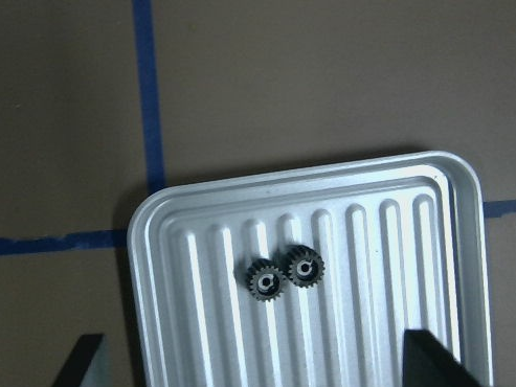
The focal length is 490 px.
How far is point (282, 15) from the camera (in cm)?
27.1
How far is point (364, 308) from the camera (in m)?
0.29
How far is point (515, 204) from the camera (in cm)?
29.3
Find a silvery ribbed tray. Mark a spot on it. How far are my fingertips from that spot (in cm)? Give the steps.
Where the fingertips would meet: pixel (251, 342), depth ≈ 16.0 cm
Silvery ribbed tray: pixel (380, 335), depth ≈ 29.1 cm
Forward = object depth − fingertip depth = 29.1 − 16.0 = 13.1 cm
Right of the fingertips ≈ 8.7 cm
Down from the fingertips ≈ 4.3 cm
Total distance = √(forward² + right² + down²) = √(13.1² + 8.7² + 4.3²) = 16.3 cm
